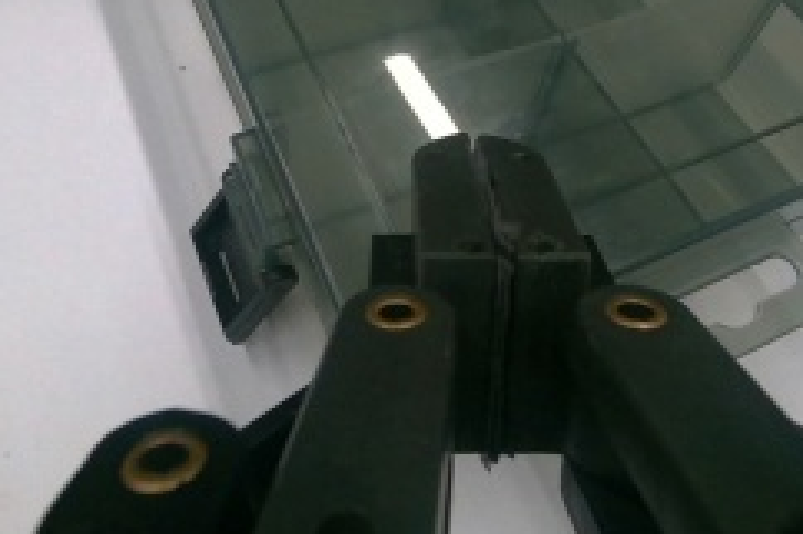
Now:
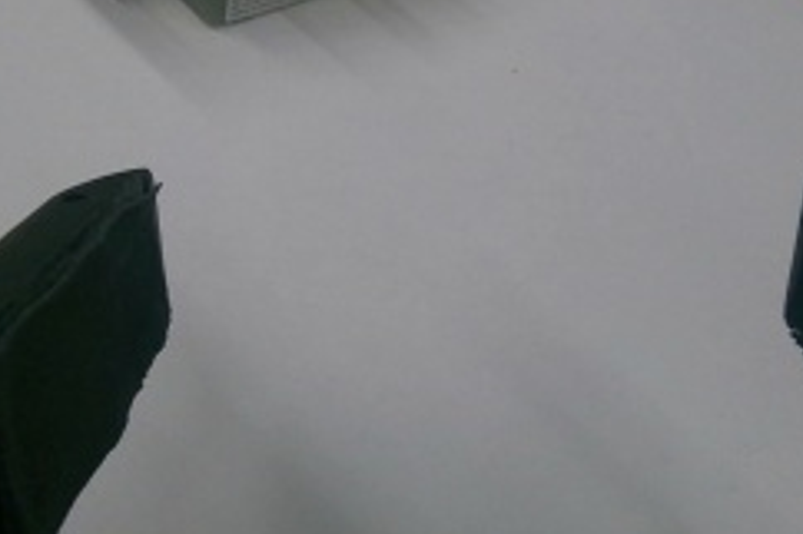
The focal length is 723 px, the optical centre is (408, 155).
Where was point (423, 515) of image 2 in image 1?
out of view
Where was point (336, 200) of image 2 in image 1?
out of view
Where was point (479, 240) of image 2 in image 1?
out of view
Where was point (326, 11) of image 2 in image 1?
hidden
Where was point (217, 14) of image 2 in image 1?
hidden
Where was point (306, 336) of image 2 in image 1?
out of view
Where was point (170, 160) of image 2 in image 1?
out of view
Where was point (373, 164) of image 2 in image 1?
out of view
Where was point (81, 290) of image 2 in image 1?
on the gripper
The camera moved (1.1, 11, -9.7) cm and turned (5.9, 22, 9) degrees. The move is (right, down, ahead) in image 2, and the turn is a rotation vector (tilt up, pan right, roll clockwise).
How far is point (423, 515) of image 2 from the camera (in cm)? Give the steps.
Same point in image 1: out of view, so can't triangulate
Depth by eye ≈ 14.0 cm
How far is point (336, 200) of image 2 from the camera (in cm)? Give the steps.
Same point in image 1: out of view, so can't triangulate
Depth by eye ≈ 18.9 cm
